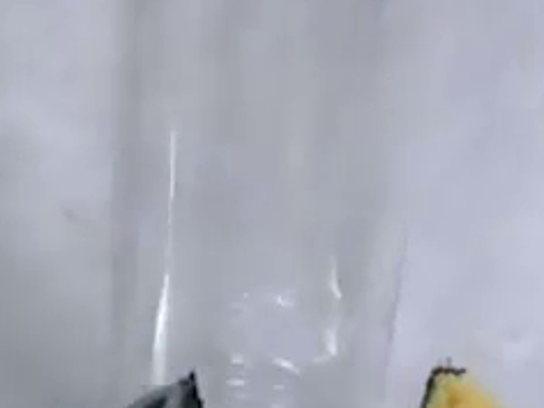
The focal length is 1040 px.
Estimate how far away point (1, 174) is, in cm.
18.1
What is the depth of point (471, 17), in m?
0.164
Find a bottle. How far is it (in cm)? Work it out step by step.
Location: (259, 261)
Edge pixels: (120, 107), (399, 113)
Apparent span = √((399 − 120)² + (113 − 107)²) = 279 px
Real span ≈ 4.6 cm
Distance from the camera = focal length × real span / apparent span = 1040 × 4.6 / 279 = 17.1 cm
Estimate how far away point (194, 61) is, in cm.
17.0
